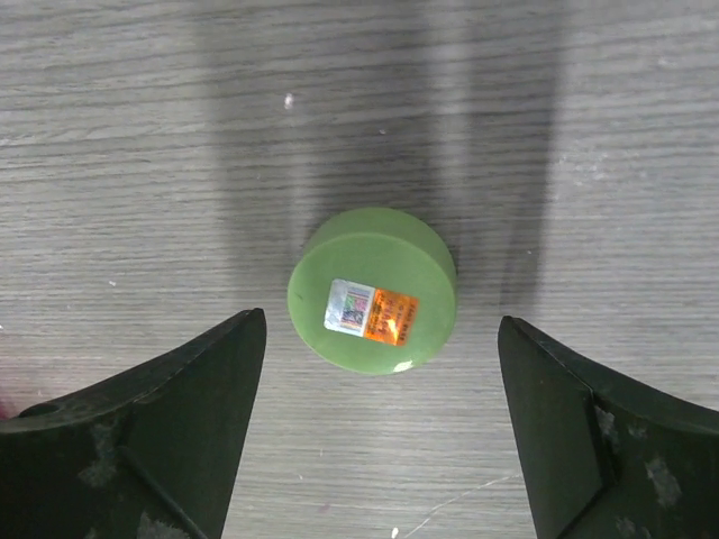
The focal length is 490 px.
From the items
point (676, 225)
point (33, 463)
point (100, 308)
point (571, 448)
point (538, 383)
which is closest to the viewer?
point (33, 463)

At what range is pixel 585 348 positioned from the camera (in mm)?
158

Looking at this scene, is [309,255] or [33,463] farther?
[309,255]

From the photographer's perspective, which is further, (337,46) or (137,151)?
(137,151)

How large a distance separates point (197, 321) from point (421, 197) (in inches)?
3.61

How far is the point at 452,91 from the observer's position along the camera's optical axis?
0.12 m

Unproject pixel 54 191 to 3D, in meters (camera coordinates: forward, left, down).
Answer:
(0.156, 0.095, -0.024)

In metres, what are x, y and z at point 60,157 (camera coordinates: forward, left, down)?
(0.150, 0.089, -0.033)

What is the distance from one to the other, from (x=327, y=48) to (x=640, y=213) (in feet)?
0.32

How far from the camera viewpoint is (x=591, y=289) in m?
0.15

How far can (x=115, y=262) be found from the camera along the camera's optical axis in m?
0.17

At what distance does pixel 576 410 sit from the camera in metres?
0.09

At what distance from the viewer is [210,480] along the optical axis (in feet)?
0.36

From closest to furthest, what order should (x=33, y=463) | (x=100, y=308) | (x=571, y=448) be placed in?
(x=33, y=463) → (x=571, y=448) → (x=100, y=308)

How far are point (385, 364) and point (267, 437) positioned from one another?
80 mm

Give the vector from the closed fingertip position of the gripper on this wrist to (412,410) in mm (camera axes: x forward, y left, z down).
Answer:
(33, -15, 36)

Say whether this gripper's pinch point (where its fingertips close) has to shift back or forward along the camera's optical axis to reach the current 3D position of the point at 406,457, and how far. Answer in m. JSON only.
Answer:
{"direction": "forward", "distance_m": 0.047}

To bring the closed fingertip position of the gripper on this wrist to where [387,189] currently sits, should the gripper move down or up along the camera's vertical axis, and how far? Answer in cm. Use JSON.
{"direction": "up", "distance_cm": 4.0}

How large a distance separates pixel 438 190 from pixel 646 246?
6.3 centimetres

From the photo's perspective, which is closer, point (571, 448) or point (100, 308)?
point (571, 448)

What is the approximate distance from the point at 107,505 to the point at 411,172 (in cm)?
10.3

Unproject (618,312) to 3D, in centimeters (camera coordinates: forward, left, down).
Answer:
(14.9, -8.2, 1.4)

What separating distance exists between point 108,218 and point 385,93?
0.317 feet

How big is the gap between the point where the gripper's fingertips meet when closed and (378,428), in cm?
6.1

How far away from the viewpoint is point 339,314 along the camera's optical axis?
0.467 ft

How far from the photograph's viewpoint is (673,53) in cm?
11.2

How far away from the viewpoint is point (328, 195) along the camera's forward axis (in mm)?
143
